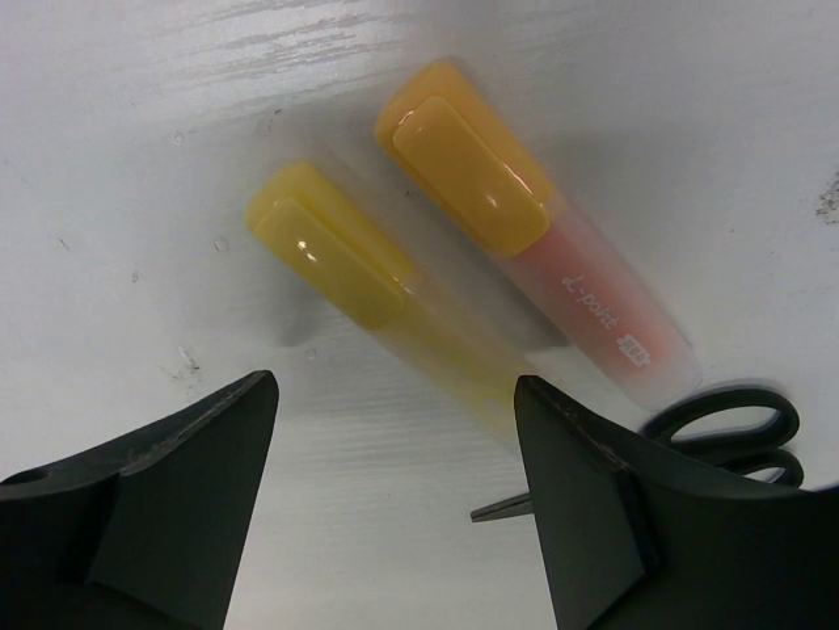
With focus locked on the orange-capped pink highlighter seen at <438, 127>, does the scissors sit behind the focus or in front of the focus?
behind the focus
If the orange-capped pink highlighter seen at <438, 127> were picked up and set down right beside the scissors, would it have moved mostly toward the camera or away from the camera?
away from the camera
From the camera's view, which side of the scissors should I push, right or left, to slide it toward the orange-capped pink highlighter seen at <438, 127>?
right
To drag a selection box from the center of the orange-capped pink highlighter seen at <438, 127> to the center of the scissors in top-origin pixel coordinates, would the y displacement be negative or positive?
positive
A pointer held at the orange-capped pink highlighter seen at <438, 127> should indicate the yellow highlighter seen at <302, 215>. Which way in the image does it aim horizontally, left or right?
left
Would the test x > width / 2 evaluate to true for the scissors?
yes
